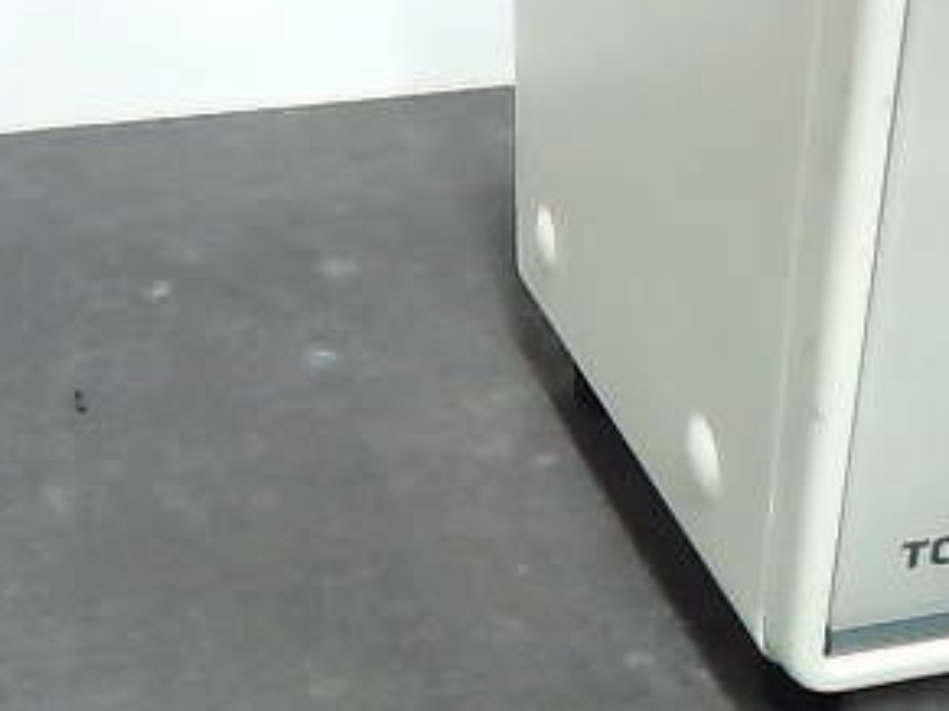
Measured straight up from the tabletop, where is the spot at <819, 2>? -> 15.4 cm
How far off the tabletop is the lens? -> 20.9 cm
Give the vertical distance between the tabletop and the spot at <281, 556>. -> 0.0 cm
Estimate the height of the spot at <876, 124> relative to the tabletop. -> 13.8 cm
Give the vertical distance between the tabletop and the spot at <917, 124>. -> 13.7 cm
